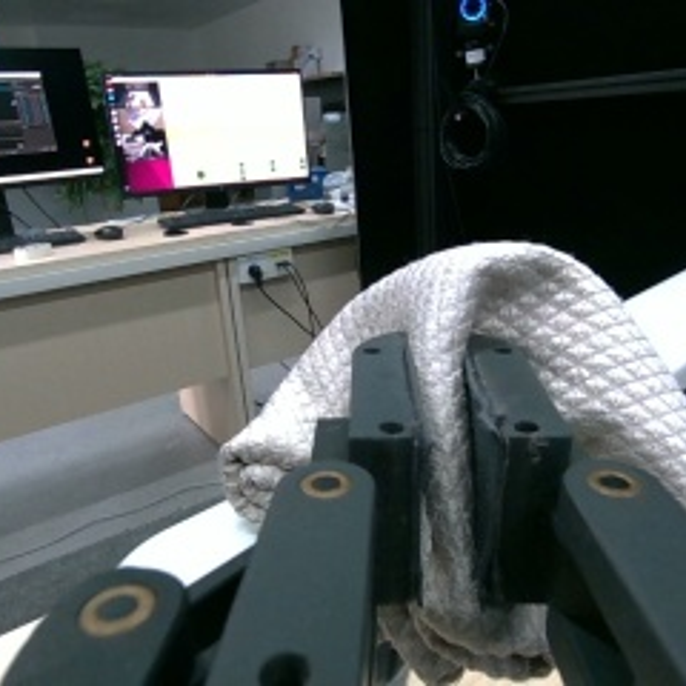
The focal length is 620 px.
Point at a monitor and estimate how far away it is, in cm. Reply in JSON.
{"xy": [207, 130], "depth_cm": 191.9}
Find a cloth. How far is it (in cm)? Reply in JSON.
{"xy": [510, 292], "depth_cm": 11.1}
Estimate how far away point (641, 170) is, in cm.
121.7
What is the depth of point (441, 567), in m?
0.089
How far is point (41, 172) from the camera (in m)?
1.744
